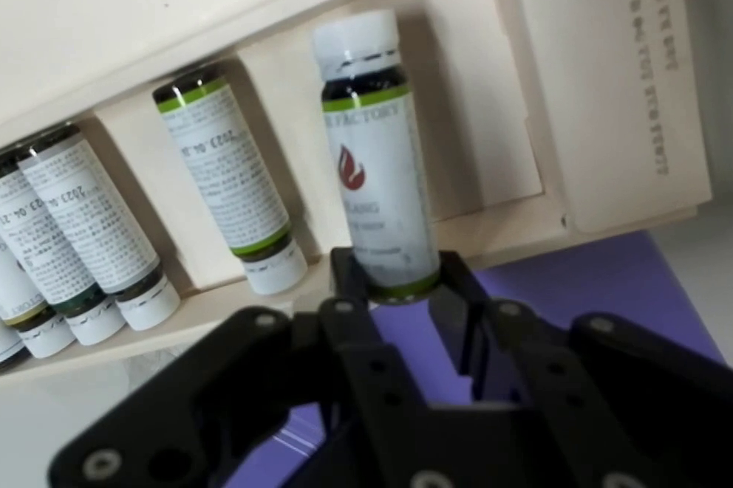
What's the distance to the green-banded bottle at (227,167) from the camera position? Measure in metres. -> About 0.170 metres.
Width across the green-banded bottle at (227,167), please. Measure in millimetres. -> Something like 23 millimetres.
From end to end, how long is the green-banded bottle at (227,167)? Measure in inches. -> Best guess, 3.1 inches.
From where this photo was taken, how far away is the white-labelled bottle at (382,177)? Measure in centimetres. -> Roughly 14.4 centimetres from the viewpoint.
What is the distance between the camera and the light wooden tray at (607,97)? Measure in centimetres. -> About 14.1 centimetres.
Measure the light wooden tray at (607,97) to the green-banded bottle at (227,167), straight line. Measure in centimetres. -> It's about 10.8 centimetres.
